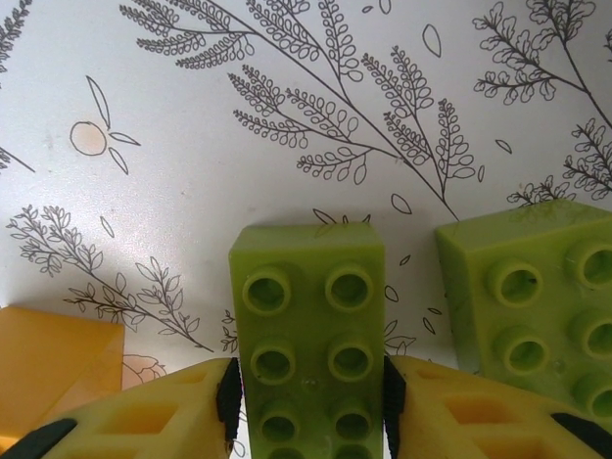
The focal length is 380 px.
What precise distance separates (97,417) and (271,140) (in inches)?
2.53

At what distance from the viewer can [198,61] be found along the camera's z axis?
8.5 centimetres

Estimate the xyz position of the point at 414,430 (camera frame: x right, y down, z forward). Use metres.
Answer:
(0.020, 0.036, 0.068)

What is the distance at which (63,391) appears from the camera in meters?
0.076

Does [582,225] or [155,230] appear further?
[155,230]

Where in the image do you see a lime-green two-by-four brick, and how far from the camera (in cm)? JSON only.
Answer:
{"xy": [308, 316], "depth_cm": 8.0}

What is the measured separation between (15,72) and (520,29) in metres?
0.113

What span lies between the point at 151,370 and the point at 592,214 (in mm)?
114

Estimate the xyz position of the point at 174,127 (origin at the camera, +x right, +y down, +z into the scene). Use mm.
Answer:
(-30, -24, 88)

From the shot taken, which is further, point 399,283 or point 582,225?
point 399,283

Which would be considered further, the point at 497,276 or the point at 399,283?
the point at 399,283

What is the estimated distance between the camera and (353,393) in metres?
0.086

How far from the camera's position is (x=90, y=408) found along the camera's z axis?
2.65 inches

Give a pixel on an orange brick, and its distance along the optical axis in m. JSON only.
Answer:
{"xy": [44, 361], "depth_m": 0.083}

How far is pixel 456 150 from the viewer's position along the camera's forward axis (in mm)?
89

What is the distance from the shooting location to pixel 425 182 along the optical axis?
9.1 centimetres

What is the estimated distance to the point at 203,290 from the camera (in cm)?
9.9

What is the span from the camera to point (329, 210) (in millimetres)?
93

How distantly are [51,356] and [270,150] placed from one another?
2.68 inches
